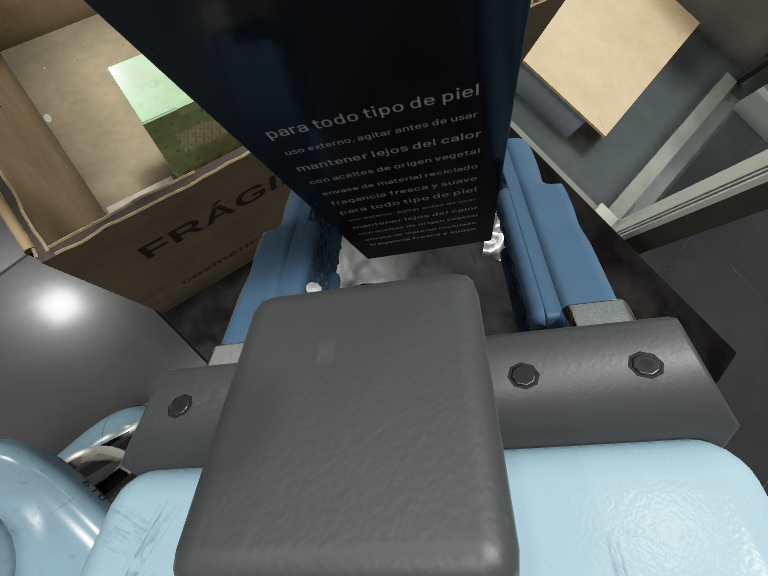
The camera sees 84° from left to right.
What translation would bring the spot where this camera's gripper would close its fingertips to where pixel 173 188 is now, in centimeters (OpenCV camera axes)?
(-11.7, -1.7, 6.5)

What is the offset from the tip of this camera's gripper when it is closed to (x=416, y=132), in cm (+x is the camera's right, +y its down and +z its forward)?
(-0.2, 0.0, -5.9)

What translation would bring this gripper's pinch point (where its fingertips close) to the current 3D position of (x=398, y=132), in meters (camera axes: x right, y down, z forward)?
(-0.006, 0.000, -0.059)

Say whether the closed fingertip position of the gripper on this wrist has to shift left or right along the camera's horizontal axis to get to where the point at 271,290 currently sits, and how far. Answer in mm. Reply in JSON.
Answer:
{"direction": "left", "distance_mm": 39}

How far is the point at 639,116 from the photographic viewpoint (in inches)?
24.85

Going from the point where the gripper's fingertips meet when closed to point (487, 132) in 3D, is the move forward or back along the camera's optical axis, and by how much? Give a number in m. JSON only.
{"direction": "back", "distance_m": 0.055}

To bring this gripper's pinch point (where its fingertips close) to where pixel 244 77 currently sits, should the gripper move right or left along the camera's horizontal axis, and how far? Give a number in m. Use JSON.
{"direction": "left", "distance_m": 0.033}

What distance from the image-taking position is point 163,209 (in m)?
0.225

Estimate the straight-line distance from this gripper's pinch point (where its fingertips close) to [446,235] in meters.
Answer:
0.033

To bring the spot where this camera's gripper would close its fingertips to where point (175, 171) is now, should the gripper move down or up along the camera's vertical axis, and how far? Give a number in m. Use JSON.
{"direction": "up", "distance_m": 0.059}

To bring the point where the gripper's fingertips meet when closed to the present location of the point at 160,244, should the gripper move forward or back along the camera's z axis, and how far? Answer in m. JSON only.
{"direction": "forward", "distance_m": 0.104}

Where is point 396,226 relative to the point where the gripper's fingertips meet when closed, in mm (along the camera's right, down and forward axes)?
(-5, 11, 7)

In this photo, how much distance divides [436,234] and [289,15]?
4.81 inches

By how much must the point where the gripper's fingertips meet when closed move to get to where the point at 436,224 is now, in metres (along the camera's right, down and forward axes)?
(0.010, 0.010, 0.009)

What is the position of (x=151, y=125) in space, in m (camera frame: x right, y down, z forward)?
(-0.153, -0.107, 0.281)

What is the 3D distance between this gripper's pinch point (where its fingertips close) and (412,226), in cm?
1.4

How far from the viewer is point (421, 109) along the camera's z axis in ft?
0.286

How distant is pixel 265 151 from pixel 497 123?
5.3 centimetres

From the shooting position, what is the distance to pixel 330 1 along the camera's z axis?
5.9cm

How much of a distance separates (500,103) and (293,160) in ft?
0.159
